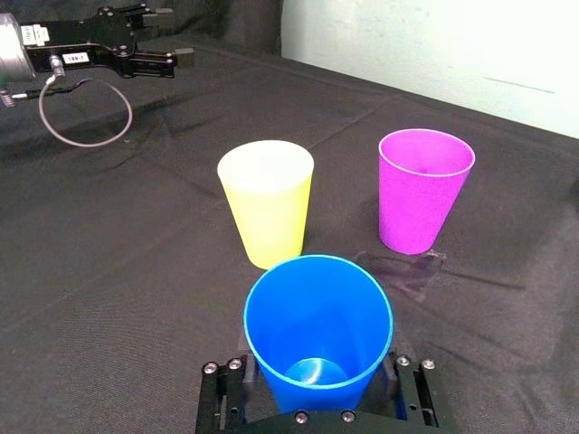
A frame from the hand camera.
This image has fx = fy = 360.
**Question:** Tell me the actual length of the purple cup at (x=425, y=163).
**Answer:** approximately 9.2 centimeters

**Question:** Would the purple cup at (x=425, y=163) go between two walls 12 centimeters apart? (Y/N)
**Answer:** Y

**Question:** How far from the blue cup at (x=318, y=320) is the yellow-green cup at (x=266, y=174)?
**Answer:** approximately 12.3 centimeters

